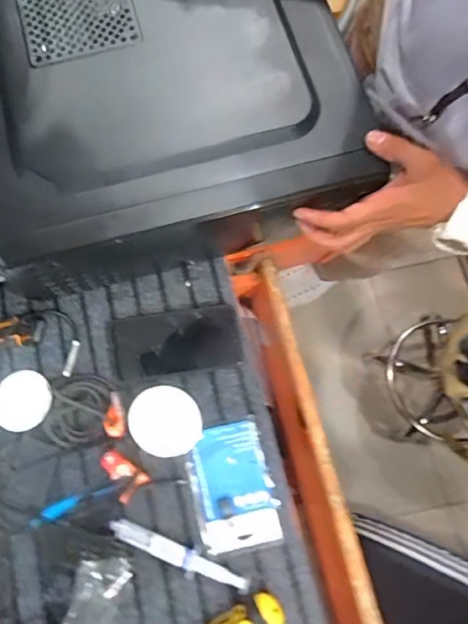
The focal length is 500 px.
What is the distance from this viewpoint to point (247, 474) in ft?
2.044

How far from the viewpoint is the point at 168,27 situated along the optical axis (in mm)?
494

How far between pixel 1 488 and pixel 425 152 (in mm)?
588

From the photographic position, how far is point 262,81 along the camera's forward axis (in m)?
0.509

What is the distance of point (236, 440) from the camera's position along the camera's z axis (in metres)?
0.625

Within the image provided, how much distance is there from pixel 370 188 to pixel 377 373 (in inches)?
38.01

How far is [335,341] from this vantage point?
1.496m

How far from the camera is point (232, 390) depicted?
64.7cm

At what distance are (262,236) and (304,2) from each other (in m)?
0.270

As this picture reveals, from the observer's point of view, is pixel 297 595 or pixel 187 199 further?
pixel 297 595

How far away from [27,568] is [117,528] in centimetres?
11.7

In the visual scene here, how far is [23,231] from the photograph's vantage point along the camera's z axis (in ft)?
1.458

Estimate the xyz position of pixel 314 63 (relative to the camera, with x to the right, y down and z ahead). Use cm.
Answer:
(8.5, -27.5, 54.1)

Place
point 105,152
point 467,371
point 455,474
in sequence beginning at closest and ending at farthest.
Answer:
point 105,152 < point 467,371 < point 455,474

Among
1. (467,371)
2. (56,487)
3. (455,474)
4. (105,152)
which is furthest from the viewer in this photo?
(455,474)

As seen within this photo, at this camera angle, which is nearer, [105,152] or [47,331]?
[105,152]

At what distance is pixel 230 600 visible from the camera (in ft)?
1.956

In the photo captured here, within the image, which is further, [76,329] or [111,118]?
[76,329]

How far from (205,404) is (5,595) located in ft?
1.034

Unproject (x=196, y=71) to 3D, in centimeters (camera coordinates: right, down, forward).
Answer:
(-4.0, -25.6, 50.2)

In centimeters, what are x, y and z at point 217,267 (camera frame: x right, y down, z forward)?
(-2.6, -6.1, 66.1)

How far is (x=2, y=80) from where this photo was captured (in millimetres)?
462

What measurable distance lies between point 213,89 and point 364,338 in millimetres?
1103
